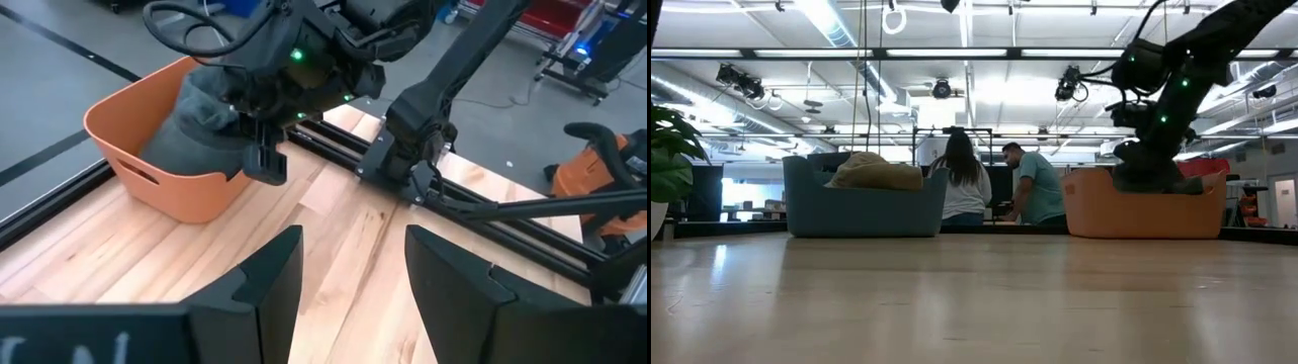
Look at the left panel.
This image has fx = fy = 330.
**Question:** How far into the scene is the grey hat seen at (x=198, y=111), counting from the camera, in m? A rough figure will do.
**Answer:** Estimated at 0.40 metres.

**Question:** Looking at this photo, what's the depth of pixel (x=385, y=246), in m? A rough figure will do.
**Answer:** The depth is 0.50 metres.

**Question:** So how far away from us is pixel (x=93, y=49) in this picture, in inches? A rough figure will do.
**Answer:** The camera is 83 inches from pixel (x=93, y=49).

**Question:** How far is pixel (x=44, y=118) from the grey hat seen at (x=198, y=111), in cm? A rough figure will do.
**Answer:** About 182 centimetres.

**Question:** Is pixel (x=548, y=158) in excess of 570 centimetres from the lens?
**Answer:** No.

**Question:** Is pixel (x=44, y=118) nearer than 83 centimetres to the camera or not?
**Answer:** No.

